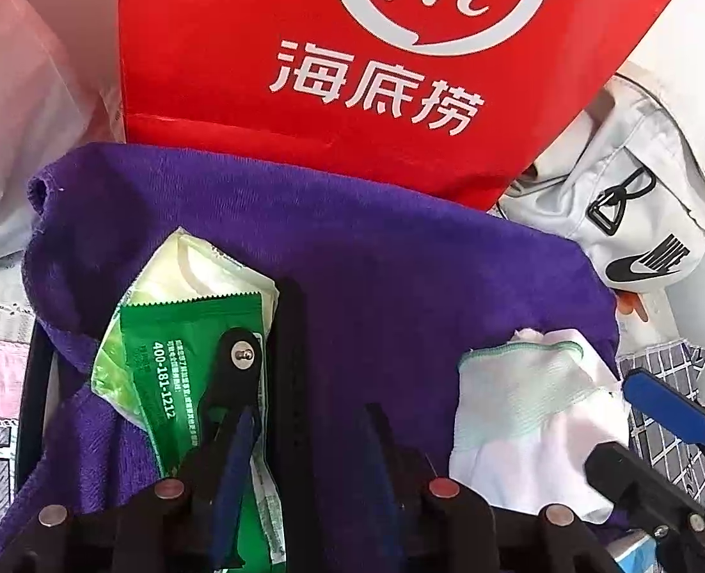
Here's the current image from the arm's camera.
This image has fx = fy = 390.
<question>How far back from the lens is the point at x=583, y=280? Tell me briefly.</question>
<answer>The point at x=583, y=280 appears at a camera distance of 0.255m.</answer>
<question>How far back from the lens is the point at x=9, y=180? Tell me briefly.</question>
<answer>The point at x=9, y=180 appears at a camera distance of 0.114m.</answer>
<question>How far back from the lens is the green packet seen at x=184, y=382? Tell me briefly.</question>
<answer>The green packet seen at x=184, y=382 appears at a camera distance of 0.121m.</answer>
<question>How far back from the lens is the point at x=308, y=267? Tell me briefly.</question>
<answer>The point at x=308, y=267 appears at a camera distance of 0.200m.</answer>
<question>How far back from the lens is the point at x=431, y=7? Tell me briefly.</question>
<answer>The point at x=431, y=7 appears at a camera distance of 0.121m.</answer>
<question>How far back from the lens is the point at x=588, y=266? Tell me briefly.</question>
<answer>The point at x=588, y=266 appears at a camera distance of 0.261m.</answer>
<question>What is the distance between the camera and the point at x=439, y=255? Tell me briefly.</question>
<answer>The estimated depth of the point at x=439, y=255 from the camera is 0.237m.</answer>
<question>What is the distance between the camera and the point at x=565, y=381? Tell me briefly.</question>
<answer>From the viewpoint of this photo, the point at x=565, y=381 is 0.151m away.</answer>
